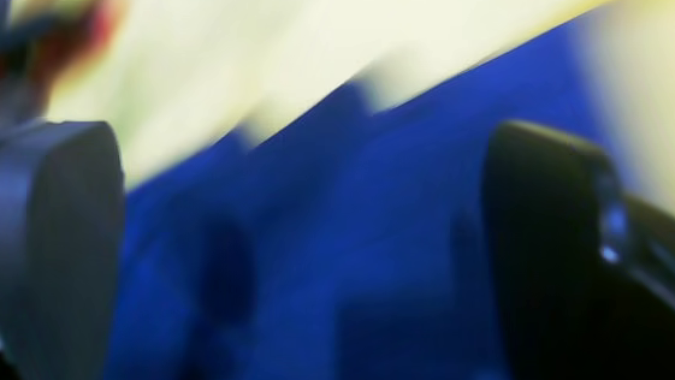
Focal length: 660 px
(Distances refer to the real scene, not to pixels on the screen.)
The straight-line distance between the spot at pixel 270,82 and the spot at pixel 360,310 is 3.2 inches.
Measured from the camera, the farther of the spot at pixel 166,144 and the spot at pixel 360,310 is the spot at pixel 166,144.
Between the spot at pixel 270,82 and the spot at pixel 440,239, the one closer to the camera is the spot at pixel 440,239.
